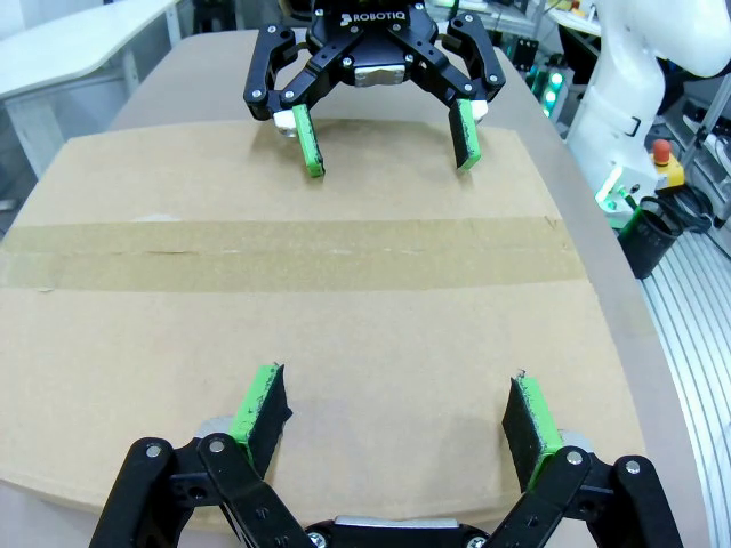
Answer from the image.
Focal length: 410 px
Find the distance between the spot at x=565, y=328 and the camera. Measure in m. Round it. The depth is 0.17 m.
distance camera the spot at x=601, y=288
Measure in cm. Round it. It's roughly 33 cm from the lens.
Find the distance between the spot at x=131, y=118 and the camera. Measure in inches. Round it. About 18 in from the camera.
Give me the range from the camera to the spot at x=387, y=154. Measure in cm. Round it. Roughly 25 cm from the viewpoint.
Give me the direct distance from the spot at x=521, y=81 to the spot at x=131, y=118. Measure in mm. ~569 mm
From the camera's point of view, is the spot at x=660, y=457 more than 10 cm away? yes
